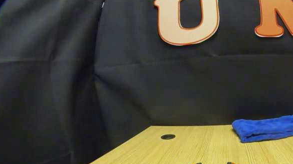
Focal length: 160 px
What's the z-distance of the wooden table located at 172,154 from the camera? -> Roughly 0.419 m
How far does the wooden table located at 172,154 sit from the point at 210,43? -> Roughly 0.495 m
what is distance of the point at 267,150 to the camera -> Roughly 0.304 m
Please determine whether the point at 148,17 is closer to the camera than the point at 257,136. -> No
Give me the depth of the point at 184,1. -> Roughly 0.656 m
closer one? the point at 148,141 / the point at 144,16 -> The point at 148,141
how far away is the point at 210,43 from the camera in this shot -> Roughly 0.601 m
